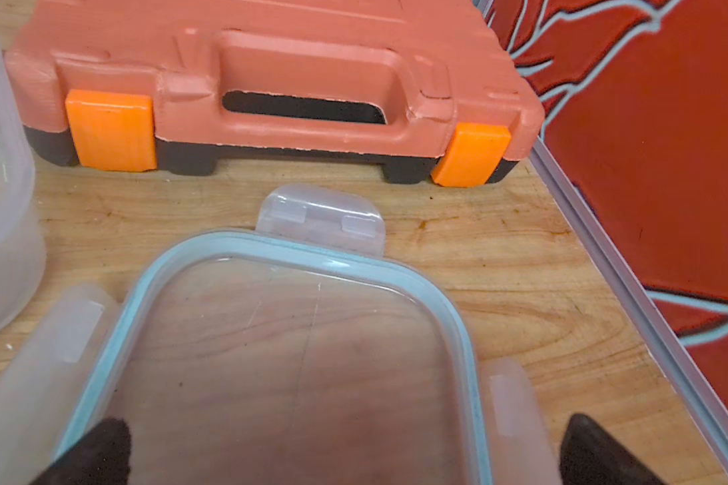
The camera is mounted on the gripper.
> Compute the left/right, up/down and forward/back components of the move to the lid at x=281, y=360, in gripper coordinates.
2.7 cm to the left, 5.4 cm down, 7.1 cm forward
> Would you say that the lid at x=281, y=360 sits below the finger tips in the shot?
no
